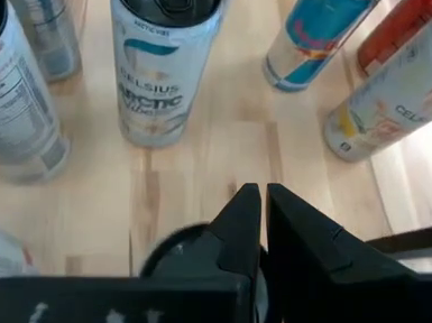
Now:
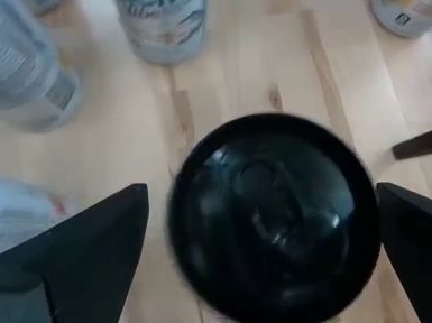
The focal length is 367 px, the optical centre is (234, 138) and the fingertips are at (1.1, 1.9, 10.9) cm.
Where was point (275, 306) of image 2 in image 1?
out of view
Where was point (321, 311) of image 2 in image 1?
out of view
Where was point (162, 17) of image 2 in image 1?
[153, 115]
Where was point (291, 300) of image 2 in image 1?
out of view
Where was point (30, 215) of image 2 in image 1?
[9, 264]
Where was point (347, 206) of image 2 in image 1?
[264, 309]
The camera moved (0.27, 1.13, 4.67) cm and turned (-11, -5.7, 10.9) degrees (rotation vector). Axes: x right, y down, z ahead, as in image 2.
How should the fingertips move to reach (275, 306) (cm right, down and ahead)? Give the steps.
Match in image 1: out of view, so can't triangulate
Depth ≈ 9.0 cm
Right of the camera = (x − centre x) × depth ÷ focal length = (275 − 234) × 9.0 ÷ 367 = 1.0 cm
Down from the camera = (y − centre y) × depth ÷ focal length = (306 − 138) × 9.0 ÷ 367 = 4.1 cm
From the fingertips = (right, down, depth) − fingertips = (1.0, 4.1, 9.0) − (1.1, 1.9, 10.9) = (-0.1, 2.2, -1.9) cm
If I closed now, would that point be between the fingertips? maybe
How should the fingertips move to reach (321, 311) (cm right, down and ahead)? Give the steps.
Match in image 1: out of view, so can't triangulate
Depth ≈ 9.0 cm
Right of the camera = (x − centre x) × depth ÷ focal length = (321 − 234) × 9.0 ÷ 367 = 2.1 cm
Down from the camera = (y − centre y) × depth ÷ focal length = (311 − 138) × 9.0 ÷ 367 = 4.2 cm
From the fingertips = (right, down, depth) − fingertips = (2.1, 4.2, 9.0) − (1.1, 1.9, 10.9) = (1.0, 2.3, -1.9) cm
If I closed now, would that point be between the fingertips? maybe
